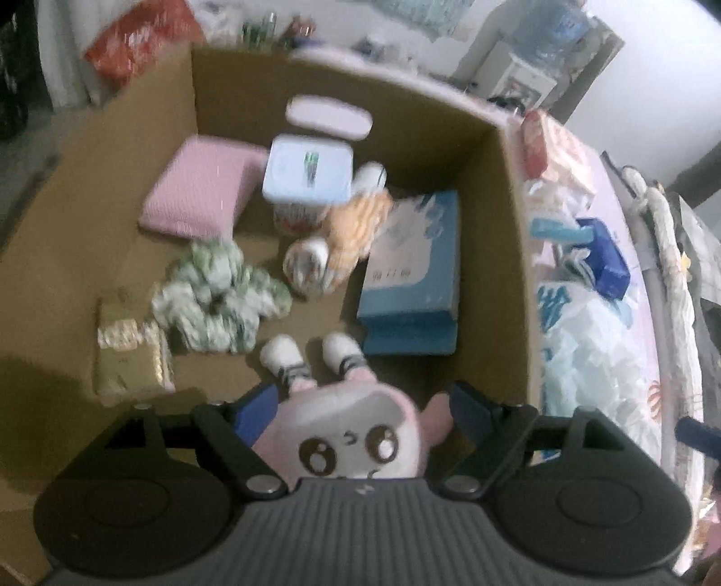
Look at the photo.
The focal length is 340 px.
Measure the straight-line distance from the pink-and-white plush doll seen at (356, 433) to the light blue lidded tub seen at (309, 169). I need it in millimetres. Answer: about 188 millimetres
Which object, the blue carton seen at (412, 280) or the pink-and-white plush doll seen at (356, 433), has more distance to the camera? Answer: the blue carton
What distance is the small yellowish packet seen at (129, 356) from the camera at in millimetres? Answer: about 179 millimetres
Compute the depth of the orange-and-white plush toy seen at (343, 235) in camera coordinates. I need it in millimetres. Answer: about 234 millimetres
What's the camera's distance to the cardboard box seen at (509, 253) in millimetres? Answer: about 200 millimetres
